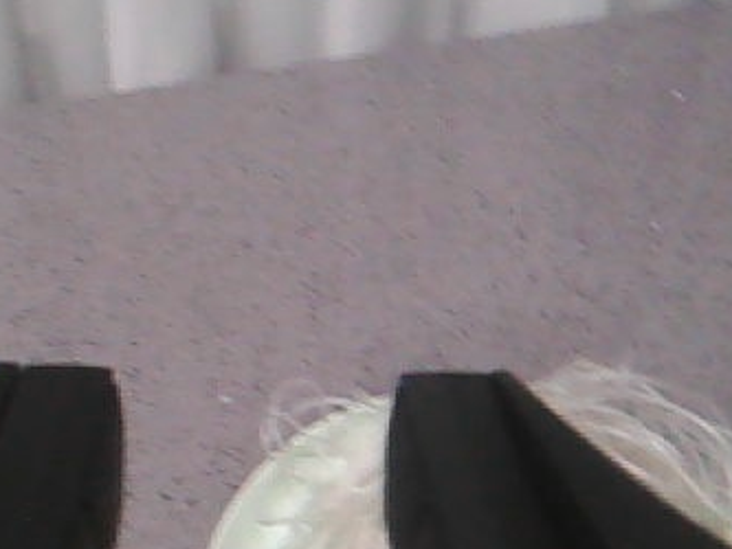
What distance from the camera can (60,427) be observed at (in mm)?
99

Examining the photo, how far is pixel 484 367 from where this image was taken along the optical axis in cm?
47.5

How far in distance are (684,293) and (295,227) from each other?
186mm

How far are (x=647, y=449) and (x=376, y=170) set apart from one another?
0.703 feet

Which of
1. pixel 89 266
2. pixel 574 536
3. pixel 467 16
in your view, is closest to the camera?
pixel 574 536

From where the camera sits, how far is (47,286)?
513 millimetres

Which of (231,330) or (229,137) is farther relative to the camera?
(229,137)

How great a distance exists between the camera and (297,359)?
0.480 metres

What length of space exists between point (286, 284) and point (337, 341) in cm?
4.5

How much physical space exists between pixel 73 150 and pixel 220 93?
0.320ft

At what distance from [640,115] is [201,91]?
0.254 metres

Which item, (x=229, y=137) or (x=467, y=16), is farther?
(x=467, y=16)

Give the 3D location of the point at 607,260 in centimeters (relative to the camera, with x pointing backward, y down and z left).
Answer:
(-52.8, -0.7, -11.4)

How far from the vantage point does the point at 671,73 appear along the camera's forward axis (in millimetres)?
648

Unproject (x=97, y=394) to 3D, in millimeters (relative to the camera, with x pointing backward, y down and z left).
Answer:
(-106, 12, 26)

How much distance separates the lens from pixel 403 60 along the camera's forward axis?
664mm

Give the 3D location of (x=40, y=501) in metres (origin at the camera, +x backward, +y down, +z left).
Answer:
(-0.088, 0.019, 0.027)

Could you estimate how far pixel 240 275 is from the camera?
0.519 meters

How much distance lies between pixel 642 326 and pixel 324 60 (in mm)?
274

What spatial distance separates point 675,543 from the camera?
84 millimetres

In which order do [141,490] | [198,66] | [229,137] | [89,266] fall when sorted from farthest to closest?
[198,66] > [229,137] > [89,266] > [141,490]

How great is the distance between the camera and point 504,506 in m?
0.095
